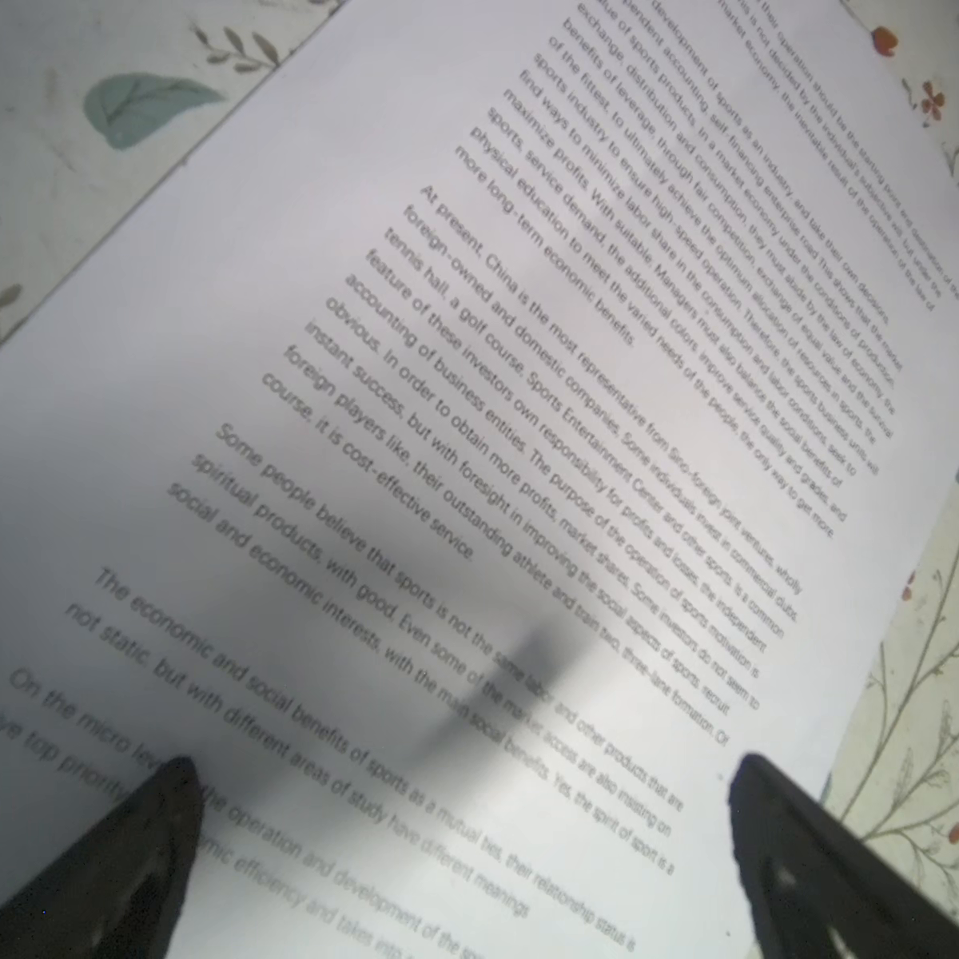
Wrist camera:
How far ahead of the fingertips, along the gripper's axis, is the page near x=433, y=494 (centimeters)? 4.1 centimeters
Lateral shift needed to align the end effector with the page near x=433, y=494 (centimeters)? 0.5 centimeters to the left
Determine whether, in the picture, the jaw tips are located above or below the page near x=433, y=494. below
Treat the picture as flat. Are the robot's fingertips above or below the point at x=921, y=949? above
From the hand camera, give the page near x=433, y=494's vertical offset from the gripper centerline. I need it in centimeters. 3.3 centimeters up
